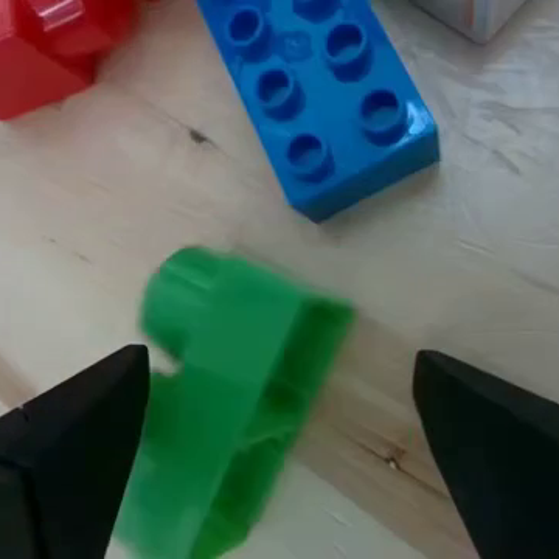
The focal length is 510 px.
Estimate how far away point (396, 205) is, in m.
0.115
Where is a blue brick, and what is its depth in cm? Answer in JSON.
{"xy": [347, 129], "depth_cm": 10.1}
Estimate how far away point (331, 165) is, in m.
0.101
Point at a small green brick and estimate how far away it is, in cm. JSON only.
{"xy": [250, 331], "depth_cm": 10.2}
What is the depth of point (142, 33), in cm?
14.5
